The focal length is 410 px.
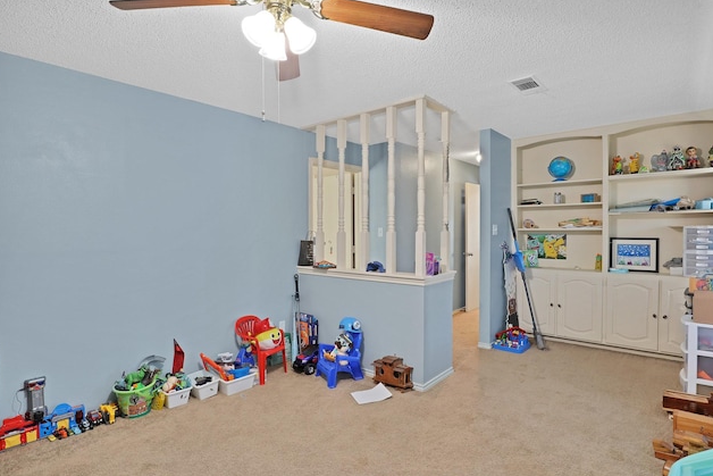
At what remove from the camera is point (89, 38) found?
86.9 inches

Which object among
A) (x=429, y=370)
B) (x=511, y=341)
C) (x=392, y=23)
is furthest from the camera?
(x=511, y=341)

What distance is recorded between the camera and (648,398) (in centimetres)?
299

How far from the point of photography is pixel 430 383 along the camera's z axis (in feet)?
10.7

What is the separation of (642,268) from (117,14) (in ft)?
15.8

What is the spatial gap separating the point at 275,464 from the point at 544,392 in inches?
82.5

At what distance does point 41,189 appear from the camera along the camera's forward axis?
252cm

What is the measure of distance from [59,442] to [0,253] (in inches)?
46.4

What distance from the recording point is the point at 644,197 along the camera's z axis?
414 cm

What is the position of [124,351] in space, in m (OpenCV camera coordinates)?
(-1.66, 0.81, 2.89)

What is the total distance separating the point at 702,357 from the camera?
9.22 ft

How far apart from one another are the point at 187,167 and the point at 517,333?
3562mm

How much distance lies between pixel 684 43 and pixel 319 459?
310 cm

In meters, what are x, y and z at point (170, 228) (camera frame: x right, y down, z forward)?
(-1.44, -0.07, 3.14)

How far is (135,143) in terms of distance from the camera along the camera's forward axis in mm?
2935

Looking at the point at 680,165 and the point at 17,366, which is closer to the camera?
the point at 17,366

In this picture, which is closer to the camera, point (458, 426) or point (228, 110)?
point (458, 426)

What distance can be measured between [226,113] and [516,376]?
11.0ft

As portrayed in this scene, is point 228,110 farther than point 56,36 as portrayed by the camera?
Yes

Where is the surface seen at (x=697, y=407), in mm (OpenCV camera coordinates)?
(2035, 1010, 2423)

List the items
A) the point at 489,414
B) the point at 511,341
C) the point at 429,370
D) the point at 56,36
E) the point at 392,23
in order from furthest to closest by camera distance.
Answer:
the point at 511,341, the point at 429,370, the point at 489,414, the point at 56,36, the point at 392,23

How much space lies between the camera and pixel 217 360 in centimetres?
340

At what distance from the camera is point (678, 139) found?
13.0 ft
